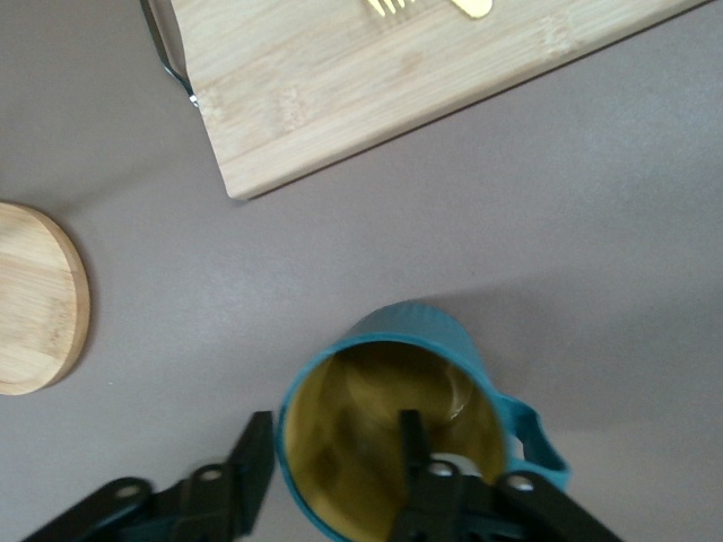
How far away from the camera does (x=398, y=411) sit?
237mm

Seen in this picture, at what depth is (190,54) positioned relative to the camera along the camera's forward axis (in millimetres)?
258

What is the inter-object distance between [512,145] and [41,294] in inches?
13.00

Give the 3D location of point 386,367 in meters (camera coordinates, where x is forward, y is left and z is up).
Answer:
(0.240, -0.012, -0.052)

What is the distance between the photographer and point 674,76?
20.1 centimetres

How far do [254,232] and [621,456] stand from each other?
0.23 metres

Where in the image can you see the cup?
[452, 339]

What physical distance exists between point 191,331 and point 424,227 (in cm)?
16.6

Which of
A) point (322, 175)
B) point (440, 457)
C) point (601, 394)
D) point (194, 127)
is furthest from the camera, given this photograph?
point (194, 127)

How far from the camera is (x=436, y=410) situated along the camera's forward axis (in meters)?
0.23

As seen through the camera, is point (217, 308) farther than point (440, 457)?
Yes

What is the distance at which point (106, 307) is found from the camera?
30.6 centimetres

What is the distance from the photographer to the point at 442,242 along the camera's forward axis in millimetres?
236

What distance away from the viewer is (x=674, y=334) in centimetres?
20.9

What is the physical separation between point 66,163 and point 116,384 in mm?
162

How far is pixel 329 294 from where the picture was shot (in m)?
0.26

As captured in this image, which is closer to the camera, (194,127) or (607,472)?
(607,472)

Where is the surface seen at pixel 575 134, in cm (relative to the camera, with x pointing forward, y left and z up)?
(21.4, -10.4, 6.8)
